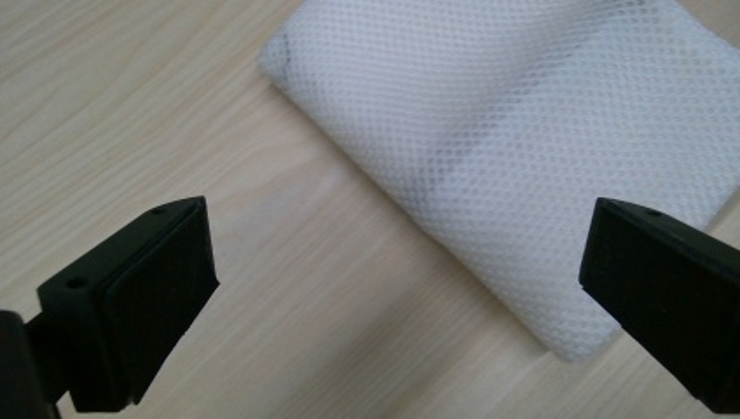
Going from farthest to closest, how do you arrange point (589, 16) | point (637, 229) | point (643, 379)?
point (589, 16), point (643, 379), point (637, 229)

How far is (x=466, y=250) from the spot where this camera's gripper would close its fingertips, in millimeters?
60

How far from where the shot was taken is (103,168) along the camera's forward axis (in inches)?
7.70

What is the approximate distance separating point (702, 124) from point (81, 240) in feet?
0.973

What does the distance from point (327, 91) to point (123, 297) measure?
5.36 inches

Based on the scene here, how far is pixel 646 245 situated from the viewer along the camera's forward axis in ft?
0.237

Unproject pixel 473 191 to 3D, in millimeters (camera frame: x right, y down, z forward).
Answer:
(44, -8, 160)

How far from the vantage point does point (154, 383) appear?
0.165m

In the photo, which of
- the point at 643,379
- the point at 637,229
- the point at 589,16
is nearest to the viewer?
the point at 637,229

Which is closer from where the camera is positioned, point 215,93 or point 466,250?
point 466,250

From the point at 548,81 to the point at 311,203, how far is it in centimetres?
12.5

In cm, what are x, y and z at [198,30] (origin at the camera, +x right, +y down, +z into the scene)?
(-9.9, -10.4, 21.7)

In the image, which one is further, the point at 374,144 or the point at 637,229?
the point at 374,144

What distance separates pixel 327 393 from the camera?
0.160 metres

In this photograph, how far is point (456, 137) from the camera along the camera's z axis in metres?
0.167

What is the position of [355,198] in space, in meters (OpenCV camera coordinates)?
(-0.007, -0.006, 0.184)

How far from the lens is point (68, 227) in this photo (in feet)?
0.614

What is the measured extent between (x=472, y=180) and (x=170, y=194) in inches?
5.78

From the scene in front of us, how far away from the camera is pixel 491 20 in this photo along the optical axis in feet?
0.613

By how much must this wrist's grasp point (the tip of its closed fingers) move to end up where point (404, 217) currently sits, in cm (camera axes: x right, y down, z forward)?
(0.6, 0.2, 6.9)

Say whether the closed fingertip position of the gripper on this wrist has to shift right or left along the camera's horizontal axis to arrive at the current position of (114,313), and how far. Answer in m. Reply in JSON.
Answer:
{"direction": "left", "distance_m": 0.050}

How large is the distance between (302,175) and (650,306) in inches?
5.90

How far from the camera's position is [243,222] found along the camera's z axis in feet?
0.602

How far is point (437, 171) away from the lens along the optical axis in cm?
16.3

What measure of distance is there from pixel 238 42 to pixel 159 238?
0.582 feet

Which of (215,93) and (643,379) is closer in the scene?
(643,379)

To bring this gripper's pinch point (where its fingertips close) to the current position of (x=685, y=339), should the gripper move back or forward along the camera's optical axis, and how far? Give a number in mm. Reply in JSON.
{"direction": "back", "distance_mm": 45}
